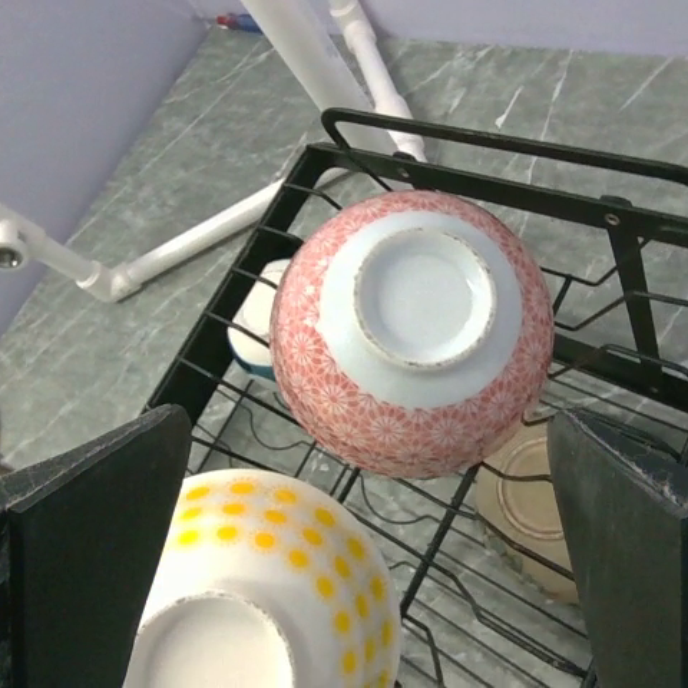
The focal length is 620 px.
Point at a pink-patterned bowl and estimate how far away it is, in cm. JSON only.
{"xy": [413, 318], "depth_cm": 20.3}
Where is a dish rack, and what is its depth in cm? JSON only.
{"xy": [489, 634], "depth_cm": 41.1}
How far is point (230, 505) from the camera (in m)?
0.22
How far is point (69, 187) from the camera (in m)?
0.80
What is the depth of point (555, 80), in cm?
58.1
